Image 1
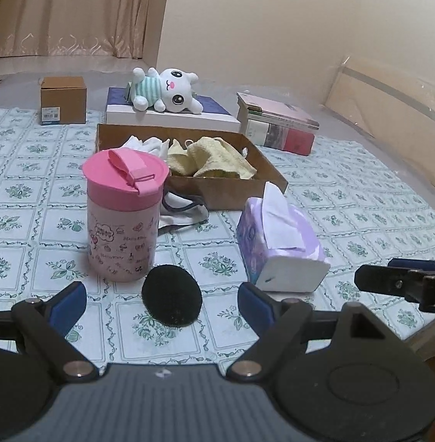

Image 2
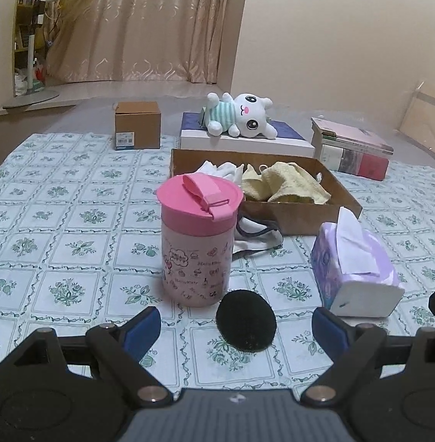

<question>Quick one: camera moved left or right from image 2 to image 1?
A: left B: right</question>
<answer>B</answer>
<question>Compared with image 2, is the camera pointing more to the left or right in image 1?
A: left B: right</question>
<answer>B</answer>
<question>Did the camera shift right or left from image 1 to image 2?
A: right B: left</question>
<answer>B</answer>
